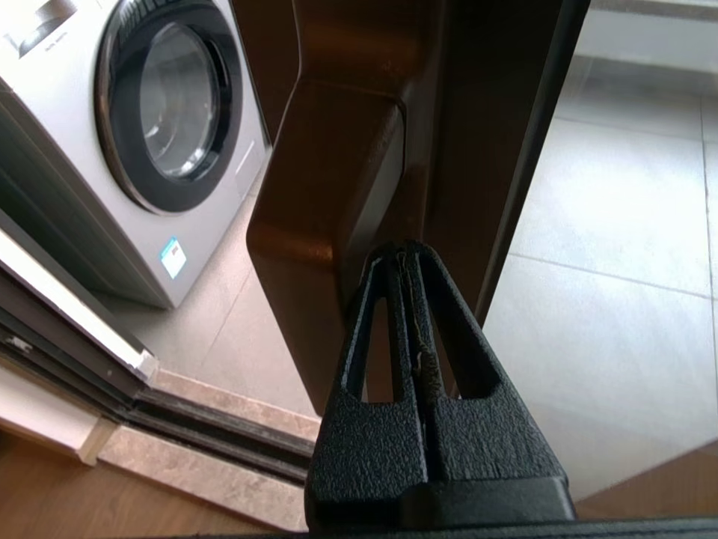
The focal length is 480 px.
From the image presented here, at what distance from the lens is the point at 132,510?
106.0 centimetres

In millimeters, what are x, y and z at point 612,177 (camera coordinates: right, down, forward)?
(719, -260, 1358)

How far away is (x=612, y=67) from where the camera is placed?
1473 millimetres

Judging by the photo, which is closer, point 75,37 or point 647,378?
point 75,37

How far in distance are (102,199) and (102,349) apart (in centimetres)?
35.4

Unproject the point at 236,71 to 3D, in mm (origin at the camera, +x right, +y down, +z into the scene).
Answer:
(-297, -481, 1168)

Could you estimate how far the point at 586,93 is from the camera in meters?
1.51

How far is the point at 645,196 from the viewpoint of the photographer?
1.31m

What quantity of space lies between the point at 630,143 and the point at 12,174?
155.4 cm

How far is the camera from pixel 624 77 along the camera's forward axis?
4.874 feet

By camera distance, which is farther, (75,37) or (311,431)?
(311,431)

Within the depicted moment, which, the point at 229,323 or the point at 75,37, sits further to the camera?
the point at 229,323

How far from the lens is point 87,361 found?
39.56 inches

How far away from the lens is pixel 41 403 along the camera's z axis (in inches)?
37.20

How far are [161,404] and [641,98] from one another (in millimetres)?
1633

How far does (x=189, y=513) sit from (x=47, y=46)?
36.71 inches

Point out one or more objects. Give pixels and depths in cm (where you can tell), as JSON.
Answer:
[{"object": "floor track", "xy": [200, 427], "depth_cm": 115.3}, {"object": "bar handle", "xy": [319, 188]}]

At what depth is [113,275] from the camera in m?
1.22
